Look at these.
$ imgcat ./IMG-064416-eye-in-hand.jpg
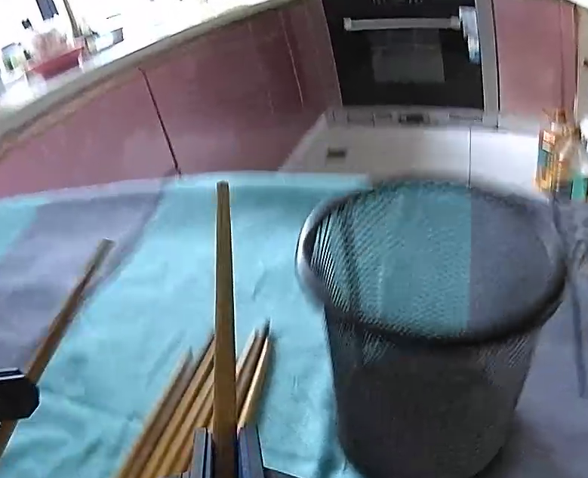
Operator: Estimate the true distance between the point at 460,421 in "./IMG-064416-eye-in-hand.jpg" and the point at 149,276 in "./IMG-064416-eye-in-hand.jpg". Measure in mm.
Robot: 249
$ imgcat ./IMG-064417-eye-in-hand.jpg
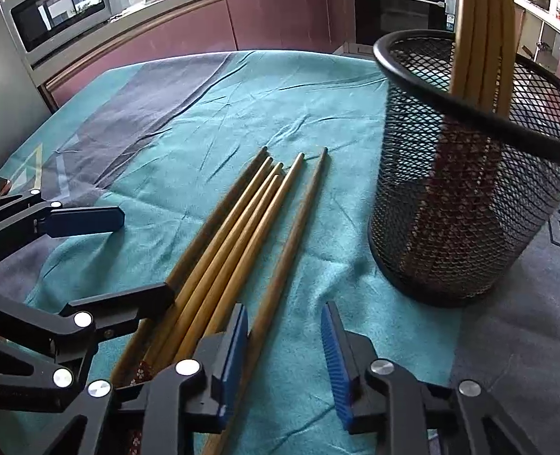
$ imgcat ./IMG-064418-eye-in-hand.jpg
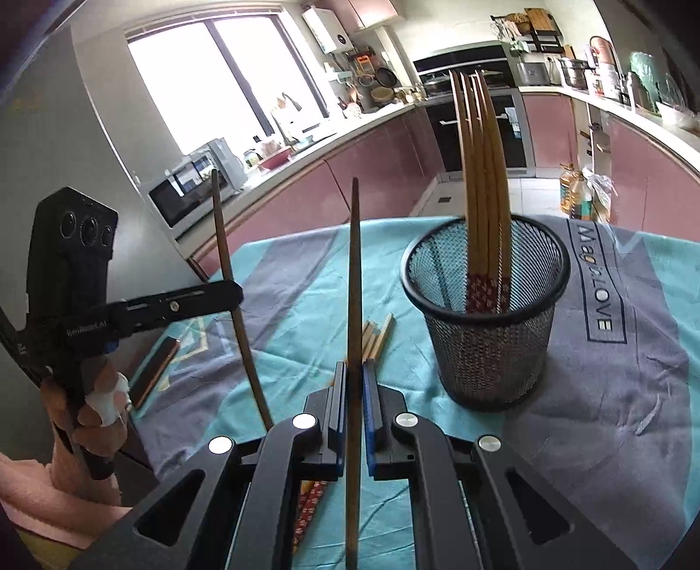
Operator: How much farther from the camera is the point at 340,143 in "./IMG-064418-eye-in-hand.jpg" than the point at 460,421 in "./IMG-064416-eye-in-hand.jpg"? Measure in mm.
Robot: 1002
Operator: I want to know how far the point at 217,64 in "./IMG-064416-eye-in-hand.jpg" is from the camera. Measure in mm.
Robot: 1476
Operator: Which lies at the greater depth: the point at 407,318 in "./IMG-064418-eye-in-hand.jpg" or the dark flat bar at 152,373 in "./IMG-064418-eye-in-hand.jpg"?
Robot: dark flat bar at 152,373 in "./IMG-064418-eye-in-hand.jpg"
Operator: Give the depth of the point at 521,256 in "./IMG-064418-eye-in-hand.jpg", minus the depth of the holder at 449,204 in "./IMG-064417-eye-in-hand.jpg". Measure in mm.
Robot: 61
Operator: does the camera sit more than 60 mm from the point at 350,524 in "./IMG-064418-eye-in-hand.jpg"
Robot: yes
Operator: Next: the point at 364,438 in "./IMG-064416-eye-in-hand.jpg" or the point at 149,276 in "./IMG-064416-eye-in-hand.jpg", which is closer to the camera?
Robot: point at 364,438 in "./IMG-064416-eye-in-hand.jpg"
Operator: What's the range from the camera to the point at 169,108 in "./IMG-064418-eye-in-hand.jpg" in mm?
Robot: 944
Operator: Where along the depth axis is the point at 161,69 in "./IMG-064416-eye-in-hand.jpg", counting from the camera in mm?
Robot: 1190
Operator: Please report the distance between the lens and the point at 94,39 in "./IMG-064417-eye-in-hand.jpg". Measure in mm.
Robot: 521
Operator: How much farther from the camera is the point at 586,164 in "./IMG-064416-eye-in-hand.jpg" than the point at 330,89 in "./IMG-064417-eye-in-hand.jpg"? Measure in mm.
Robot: 1183
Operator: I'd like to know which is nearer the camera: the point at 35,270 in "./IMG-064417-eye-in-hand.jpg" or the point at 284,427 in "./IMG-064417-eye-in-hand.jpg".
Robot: point at 284,427 in "./IMG-064417-eye-in-hand.jpg"
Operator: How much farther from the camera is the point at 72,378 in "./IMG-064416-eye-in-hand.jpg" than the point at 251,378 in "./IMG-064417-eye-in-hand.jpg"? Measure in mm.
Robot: 135
